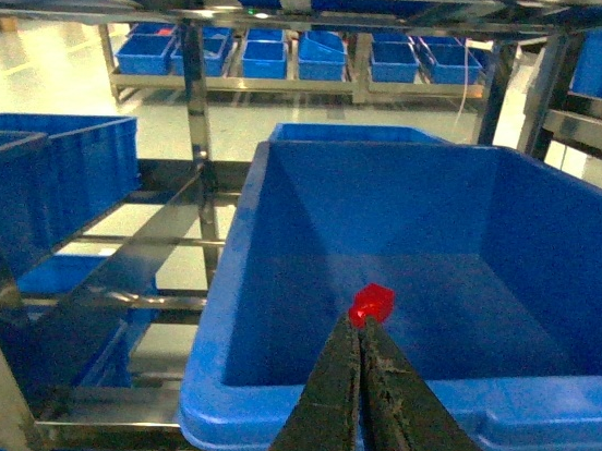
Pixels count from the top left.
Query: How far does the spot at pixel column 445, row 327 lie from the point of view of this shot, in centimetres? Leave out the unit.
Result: 50.0
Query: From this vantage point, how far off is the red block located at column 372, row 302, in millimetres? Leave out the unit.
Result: 500
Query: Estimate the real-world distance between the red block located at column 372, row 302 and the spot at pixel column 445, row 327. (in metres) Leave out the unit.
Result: 0.091
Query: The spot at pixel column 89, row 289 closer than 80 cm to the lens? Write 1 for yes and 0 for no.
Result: 1
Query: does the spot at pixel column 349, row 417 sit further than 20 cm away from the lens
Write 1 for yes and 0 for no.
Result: 0
